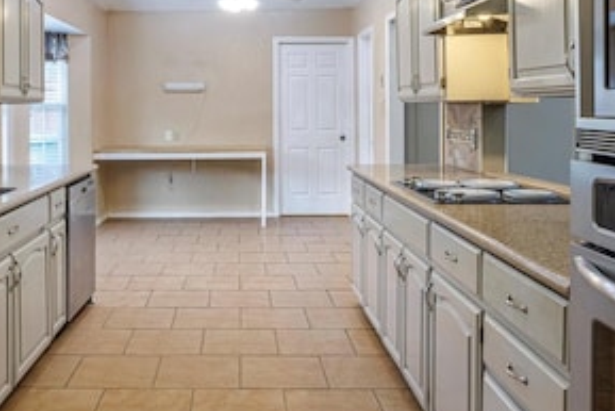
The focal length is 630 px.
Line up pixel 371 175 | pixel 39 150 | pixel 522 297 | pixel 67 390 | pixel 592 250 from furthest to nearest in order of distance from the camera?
1. pixel 39 150
2. pixel 371 175
3. pixel 67 390
4. pixel 522 297
5. pixel 592 250

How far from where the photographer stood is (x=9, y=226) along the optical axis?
241 centimetres

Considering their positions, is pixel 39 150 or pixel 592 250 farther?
pixel 39 150

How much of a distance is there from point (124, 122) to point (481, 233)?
551 cm

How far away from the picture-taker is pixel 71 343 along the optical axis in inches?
129

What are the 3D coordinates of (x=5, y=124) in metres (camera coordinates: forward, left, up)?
(3.95, 2.03, 0.54)

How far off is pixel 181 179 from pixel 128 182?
0.58 m

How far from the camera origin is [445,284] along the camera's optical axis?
89.4 inches

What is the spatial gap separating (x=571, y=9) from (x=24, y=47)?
287 cm

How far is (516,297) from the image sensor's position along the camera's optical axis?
1.71 metres

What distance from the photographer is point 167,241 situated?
227 inches

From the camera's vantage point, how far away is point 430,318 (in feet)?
8.03

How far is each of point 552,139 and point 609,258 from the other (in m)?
1.99

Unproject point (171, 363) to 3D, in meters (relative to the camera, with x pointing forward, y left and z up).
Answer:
(3.13, 0.68, -0.75)

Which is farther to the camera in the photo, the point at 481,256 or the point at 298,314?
the point at 298,314

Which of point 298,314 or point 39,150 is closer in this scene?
point 298,314

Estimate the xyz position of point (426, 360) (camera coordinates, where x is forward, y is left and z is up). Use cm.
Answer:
(252, -42, -55)

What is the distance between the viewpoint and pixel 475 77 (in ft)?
9.97

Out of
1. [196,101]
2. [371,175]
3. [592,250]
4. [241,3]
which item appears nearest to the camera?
[592,250]

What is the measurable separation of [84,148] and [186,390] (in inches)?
147

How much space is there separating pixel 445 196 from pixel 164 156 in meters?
4.13

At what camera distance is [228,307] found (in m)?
3.97

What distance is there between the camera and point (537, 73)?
6.93 feet
